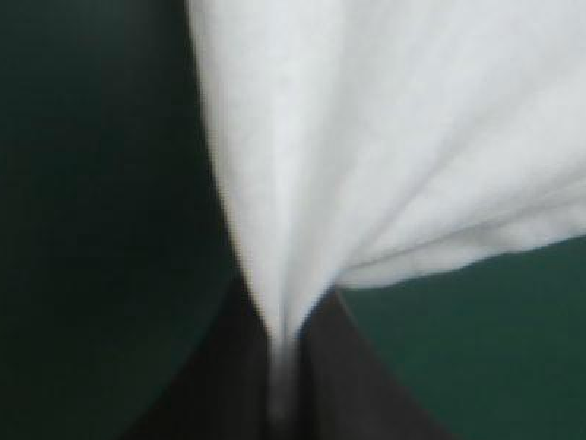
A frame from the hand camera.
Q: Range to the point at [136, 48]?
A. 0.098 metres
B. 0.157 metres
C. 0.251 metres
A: B.
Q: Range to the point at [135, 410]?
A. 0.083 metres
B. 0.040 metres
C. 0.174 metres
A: C.
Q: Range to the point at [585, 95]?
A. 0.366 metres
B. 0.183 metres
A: B.
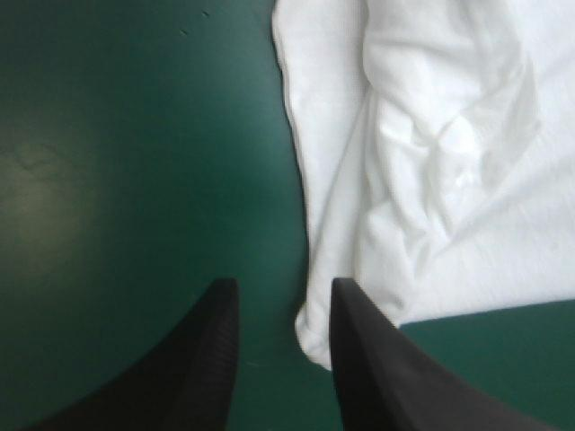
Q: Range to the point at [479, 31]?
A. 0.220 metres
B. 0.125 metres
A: A.
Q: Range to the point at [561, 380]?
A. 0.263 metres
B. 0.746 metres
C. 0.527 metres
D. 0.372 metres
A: A.
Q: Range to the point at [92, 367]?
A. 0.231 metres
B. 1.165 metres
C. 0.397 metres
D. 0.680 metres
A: A.
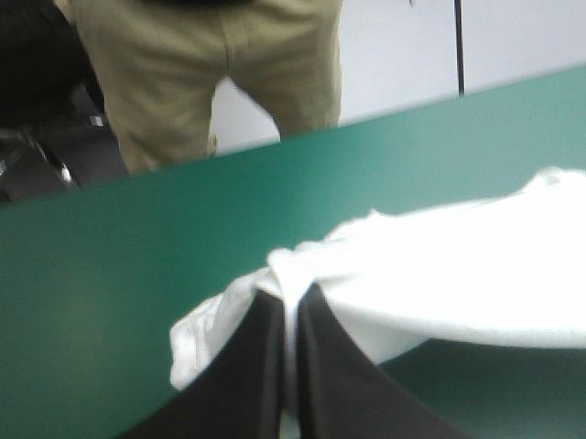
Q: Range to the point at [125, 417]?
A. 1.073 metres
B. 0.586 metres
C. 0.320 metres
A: C.
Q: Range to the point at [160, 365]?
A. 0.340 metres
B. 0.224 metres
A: A.
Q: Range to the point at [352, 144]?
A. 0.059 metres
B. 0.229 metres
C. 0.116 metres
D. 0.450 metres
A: D.
